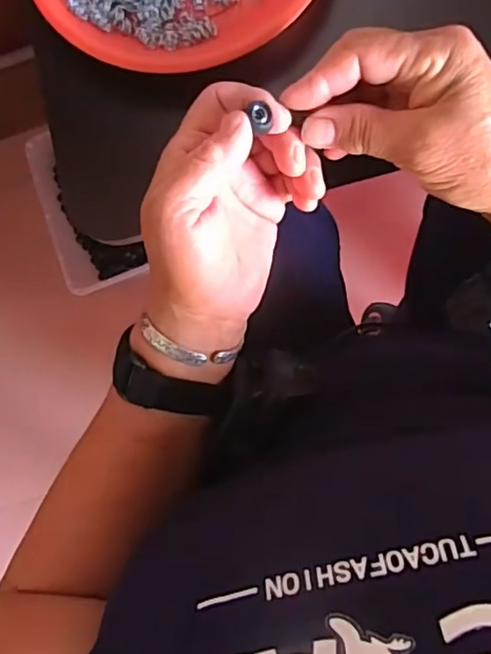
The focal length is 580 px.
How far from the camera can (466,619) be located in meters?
0.20

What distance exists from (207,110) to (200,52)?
0.284 feet

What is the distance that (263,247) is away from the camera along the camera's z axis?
0.31 metres

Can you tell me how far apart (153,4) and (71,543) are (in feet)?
1.05

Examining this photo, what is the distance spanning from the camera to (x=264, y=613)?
216 mm

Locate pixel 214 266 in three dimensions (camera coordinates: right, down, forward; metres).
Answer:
(-0.015, -0.031, 0.278)

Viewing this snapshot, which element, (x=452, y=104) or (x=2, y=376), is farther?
(x=2, y=376)

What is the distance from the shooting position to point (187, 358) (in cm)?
29.7

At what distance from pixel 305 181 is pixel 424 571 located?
179mm

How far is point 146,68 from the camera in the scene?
0.34m

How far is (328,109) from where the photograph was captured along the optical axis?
26.7 cm

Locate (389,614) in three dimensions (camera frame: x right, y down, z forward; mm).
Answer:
(50, 97, 206)

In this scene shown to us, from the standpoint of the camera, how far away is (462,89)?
238 mm

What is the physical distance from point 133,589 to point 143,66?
0.28 metres

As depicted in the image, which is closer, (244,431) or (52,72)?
(244,431)

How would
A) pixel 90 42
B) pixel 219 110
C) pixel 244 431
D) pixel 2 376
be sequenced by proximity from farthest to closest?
pixel 2 376
pixel 90 42
pixel 244 431
pixel 219 110

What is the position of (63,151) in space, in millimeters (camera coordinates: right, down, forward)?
(-117, -114, 364)

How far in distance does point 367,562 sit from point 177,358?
132mm

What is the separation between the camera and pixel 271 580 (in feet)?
0.73

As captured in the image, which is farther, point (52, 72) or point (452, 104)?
point (52, 72)

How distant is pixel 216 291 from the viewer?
287 mm

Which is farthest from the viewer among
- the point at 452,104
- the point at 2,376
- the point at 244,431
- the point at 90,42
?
the point at 2,376

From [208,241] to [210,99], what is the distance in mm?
71
